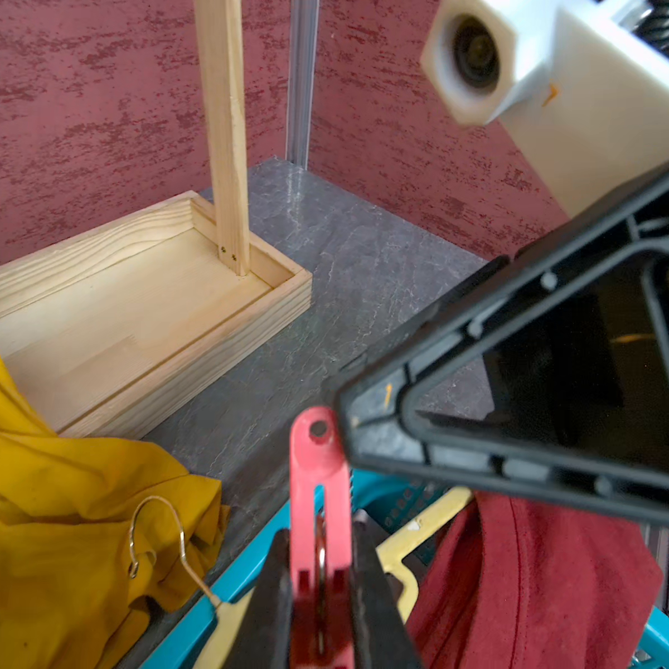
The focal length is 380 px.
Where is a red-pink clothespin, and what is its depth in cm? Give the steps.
Position in the image: (324, 635)
Edge pixels: (290, 537), (350, 537)
Size in the image = 350 - 290 = 60 px
Physical size ≈ 1.2 cm
Distance = focal length × physical size / size in the image = 380 × 1.2 / 60 = 7.6 cm
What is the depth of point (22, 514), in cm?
26.3
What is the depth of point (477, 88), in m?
0.12
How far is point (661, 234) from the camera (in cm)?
6.7
